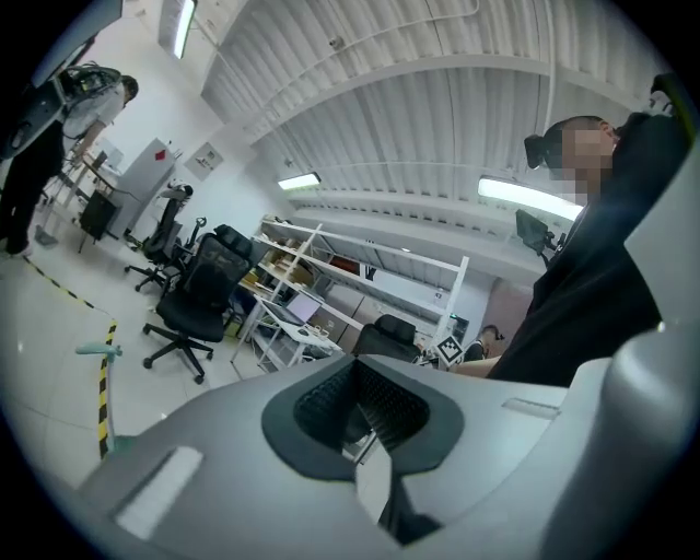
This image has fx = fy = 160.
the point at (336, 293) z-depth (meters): 3.88
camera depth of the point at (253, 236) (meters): 3.25
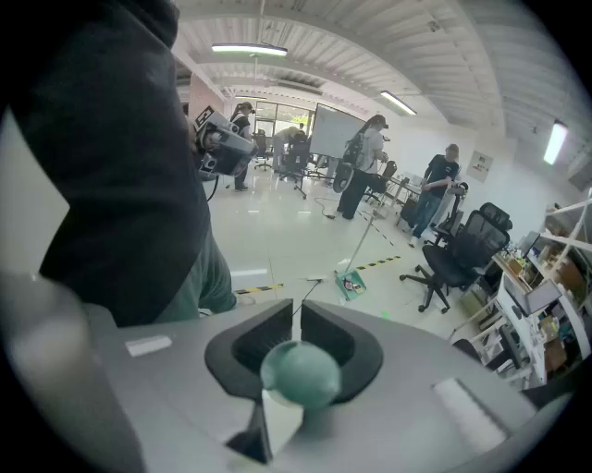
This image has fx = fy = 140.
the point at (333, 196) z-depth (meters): 3.10
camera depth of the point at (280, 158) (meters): 3.37
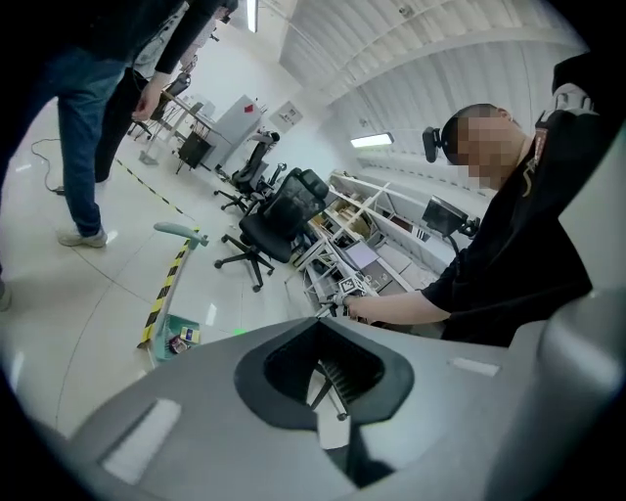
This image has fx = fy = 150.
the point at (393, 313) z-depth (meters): 0.42
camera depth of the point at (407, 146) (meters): 2.18
